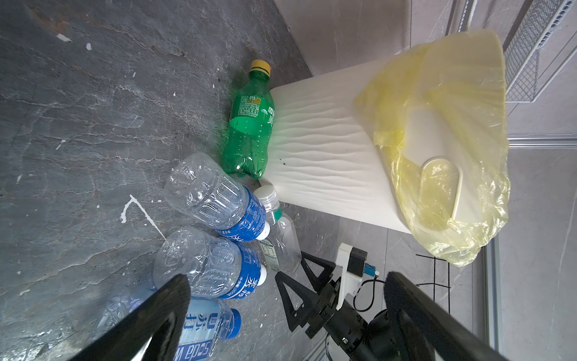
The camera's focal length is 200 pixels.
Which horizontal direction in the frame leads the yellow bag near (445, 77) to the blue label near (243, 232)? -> left
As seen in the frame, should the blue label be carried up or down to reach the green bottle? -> up
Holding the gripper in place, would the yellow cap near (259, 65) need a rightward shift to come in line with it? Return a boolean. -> True
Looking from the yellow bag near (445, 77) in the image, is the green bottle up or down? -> down
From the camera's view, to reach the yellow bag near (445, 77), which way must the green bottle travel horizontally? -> right
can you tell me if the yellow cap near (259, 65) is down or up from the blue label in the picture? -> up
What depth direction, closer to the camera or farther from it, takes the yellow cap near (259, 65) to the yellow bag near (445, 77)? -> closer
